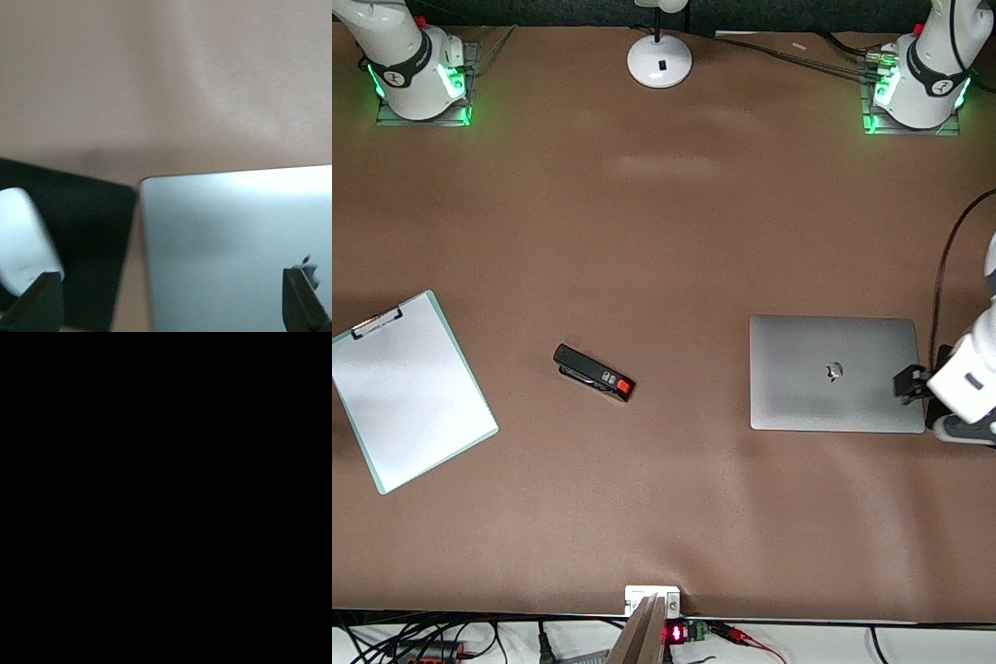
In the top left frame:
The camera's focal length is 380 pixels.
Counting only the direction the gripper points, the white mouse at <17, 240> is ahead of the jaw tips by 20 centimetres.
To reach the white mouse at <17, 240>, the hand has to go left.
